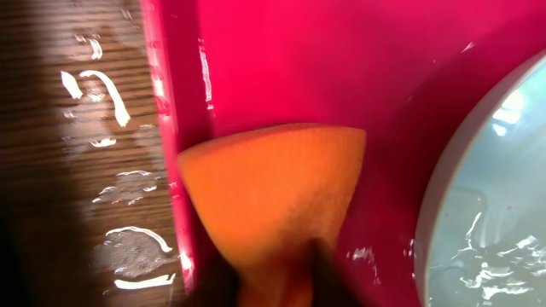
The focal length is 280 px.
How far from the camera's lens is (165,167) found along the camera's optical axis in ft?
0.349

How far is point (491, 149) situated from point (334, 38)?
0.073 metres

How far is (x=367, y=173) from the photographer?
0.360 ft

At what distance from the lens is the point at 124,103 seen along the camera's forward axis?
0.100m

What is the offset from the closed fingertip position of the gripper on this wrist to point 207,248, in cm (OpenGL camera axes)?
(-2.3, 0.0, -0.4)

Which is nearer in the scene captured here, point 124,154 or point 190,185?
point 190,185

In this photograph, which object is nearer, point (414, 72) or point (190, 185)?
point (190, 185)

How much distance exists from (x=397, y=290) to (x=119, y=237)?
0.121 meters

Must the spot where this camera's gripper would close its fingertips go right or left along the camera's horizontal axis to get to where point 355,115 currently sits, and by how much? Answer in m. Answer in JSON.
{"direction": "right", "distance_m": 0.032}

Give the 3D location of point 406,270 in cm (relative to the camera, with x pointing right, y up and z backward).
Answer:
(5.8, -5.1, -12.1)

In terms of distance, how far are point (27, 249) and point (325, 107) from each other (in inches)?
5.00

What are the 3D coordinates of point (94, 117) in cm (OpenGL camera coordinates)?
(-6.5, 1.3, -9.9)

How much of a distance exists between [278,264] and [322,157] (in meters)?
0.035

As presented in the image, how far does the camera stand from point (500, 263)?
0.116 meters

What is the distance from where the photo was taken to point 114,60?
96 millimetres

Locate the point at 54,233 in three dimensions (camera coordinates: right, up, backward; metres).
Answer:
(-0.085, -0.031, -0.106)

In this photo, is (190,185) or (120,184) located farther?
(120,184)

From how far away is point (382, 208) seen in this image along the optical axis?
0.373 ft

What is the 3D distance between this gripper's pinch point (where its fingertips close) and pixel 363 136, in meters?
0.053

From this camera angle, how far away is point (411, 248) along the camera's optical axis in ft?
0.391

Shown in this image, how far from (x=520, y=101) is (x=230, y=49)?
108 millimetres

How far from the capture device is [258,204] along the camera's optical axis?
0.079 metres

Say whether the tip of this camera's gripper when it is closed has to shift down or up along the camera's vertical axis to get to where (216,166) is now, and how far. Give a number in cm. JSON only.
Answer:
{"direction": "up", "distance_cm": 3.0}

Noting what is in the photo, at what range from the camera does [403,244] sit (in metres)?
0.118
